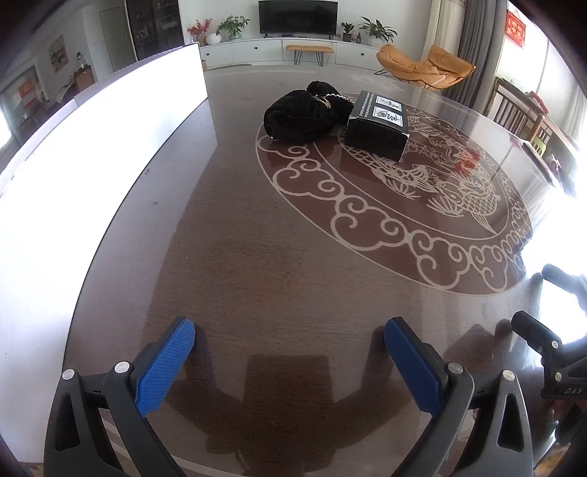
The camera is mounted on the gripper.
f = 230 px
**how far apart the point at (172,157) and the point seen at (256,257)
Report lengths in centimetres.**
15.3

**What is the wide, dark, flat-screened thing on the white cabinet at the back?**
A television

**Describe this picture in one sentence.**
A robot gripper with blue finger pads is over a shiny dark brown surface with a pale swirling pattern, where a black bundle and a small black box sit, with a living room in the background.

**does the point seen at (256,257) sit closer to the lens than the point seen at (293,119) does**
Yes

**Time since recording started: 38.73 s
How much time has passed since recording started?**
38.73 s

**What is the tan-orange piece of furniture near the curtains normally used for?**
It is used for sitting and relaxing.

